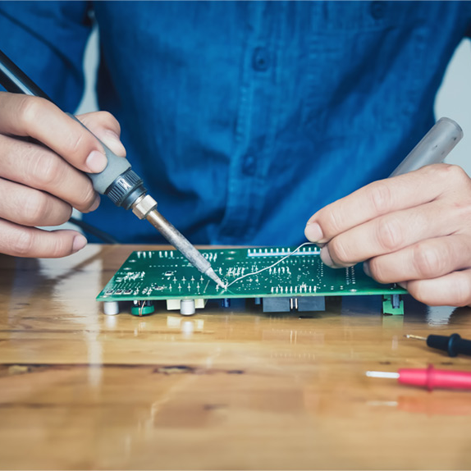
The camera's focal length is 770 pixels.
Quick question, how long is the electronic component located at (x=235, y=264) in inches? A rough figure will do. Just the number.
6

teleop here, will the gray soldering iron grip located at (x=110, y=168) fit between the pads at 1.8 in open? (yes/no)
yes

